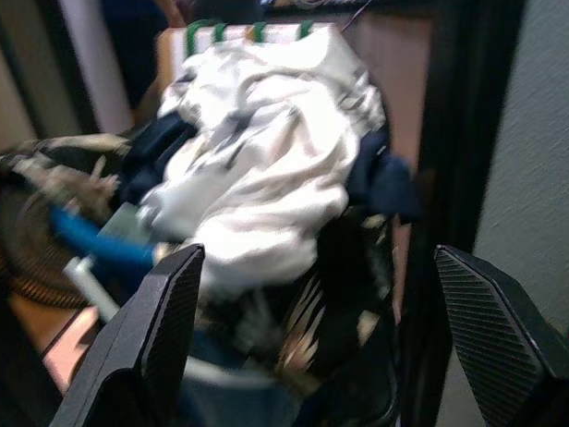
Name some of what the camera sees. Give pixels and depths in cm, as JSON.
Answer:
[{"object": "clothes", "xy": [263, 166], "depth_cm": 26.3}]

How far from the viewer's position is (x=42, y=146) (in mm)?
356

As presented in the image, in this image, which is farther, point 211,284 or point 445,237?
point 445,237

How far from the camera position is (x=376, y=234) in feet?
0.982

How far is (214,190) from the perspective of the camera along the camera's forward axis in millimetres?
279

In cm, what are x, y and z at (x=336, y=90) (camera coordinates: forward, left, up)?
(37.5, -5.2, 12.4)

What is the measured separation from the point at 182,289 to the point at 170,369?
1.8cm

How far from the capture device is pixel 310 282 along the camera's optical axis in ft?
0.940

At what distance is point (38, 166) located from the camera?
332mm

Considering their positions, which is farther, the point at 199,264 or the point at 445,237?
the point at 445,237

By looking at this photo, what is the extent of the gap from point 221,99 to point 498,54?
24.2cm

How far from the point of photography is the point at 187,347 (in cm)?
9.2

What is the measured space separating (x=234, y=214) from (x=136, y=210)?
11.1cm

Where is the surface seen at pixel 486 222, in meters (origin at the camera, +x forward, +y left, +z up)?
(0.362, -0.195, -0.008)

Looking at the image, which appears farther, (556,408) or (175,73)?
(175,73)

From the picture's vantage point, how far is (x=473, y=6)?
28.5 centimetres

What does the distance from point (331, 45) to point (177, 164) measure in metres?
0.198

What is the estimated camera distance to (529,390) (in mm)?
69
